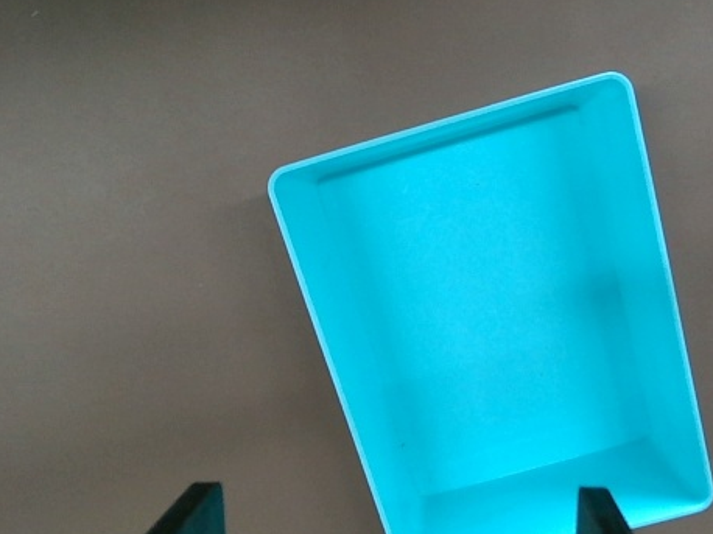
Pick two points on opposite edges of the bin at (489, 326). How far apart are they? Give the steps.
Physical span ≈ 23.6 cm
Edge pixels: (334, 383), (672, 286)
Span in the image = √((672 - 334)² + (383 - 286)²) = 352 px
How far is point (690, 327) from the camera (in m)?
0.513
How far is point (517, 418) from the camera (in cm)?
52.6
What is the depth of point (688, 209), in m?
0.493
